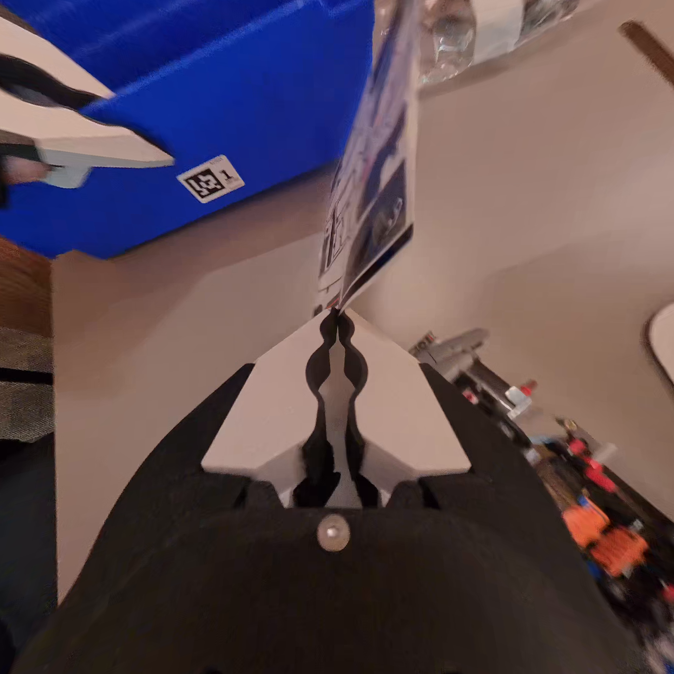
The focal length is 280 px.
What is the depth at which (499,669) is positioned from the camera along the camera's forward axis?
0.120ft

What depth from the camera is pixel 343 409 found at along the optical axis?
0.208 metres

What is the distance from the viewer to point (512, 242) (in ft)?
0.736

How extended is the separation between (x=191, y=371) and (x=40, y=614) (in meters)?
0.273

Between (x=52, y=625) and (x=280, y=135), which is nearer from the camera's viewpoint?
(x=52, y=625)

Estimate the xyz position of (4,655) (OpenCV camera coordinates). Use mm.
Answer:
(-285, 273, 242)

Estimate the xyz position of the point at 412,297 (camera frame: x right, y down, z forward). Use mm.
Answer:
(60, -32, 224)

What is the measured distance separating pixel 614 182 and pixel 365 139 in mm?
240

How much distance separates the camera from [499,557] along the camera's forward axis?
0.047 meters

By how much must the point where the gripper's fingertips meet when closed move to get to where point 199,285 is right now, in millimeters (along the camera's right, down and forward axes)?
(-122, -31, 97)

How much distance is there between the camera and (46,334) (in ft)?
1.724

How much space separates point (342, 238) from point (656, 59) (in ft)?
1.142

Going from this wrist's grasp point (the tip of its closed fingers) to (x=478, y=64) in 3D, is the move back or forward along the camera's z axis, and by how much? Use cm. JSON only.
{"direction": "forward", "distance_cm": 12.0}

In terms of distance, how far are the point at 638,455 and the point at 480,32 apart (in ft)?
1.116

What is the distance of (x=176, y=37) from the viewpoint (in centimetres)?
27.2

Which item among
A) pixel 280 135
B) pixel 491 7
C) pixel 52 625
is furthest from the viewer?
pixel 491 7

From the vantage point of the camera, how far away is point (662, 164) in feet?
0.737

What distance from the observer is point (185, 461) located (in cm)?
6.5

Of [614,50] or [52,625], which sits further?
[614,50]

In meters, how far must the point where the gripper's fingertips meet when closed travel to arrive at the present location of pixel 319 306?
0.059

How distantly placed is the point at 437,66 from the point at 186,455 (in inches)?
13.87

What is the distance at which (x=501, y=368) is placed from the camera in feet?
0.661

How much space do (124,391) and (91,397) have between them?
0.097ft

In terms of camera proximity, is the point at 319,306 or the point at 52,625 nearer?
the point at 52,625

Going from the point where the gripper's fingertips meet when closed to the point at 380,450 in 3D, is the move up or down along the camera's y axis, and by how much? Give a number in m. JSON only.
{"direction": "down", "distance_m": 0.042}

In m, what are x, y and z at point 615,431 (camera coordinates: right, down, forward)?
(0.180, 0.061, 0.183)

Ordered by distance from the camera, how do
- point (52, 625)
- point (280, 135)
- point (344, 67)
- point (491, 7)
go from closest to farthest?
point (52, 625) → point (344, 67) → point (280, 135) → point (491, 7)
